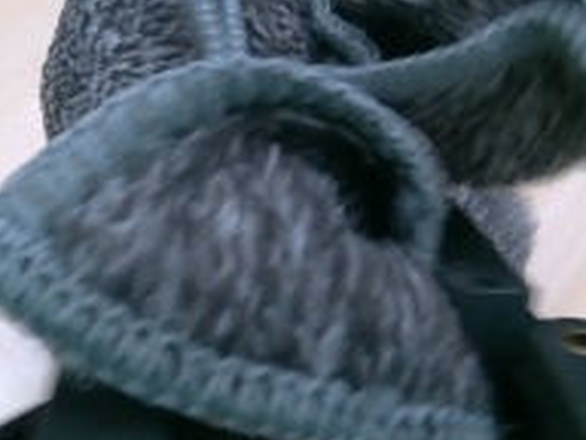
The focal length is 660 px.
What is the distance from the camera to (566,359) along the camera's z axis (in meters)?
0.07

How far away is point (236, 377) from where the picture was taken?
0.07m

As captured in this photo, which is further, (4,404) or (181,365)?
(4,404)

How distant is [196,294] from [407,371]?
0.02 metres

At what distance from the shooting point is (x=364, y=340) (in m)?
0.07

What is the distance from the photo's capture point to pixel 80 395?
0.216 ft

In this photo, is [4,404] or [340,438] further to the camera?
[4,404]

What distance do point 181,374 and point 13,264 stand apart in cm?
2.0

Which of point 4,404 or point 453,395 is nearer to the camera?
point 453,395

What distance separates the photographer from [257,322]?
0.226ft

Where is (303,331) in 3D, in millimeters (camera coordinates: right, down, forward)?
(1, 12, 70)

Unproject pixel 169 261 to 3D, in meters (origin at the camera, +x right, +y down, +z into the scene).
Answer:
(-0.013, 0.004, 0.069)

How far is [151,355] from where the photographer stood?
65 millimetres

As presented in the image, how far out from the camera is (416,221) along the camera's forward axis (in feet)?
0.27

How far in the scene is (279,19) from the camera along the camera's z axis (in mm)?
97

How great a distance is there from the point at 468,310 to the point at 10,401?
0.442 ft

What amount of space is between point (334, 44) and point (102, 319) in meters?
0.05

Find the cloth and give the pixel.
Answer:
[294,175]
